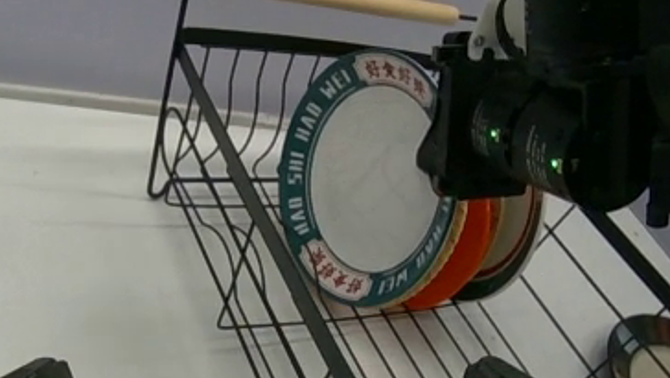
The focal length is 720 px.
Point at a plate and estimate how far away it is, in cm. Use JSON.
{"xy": [370, 231], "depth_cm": 57.8}
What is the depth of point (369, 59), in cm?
55.2
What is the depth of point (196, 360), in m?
0.528
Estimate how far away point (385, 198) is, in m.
0.563
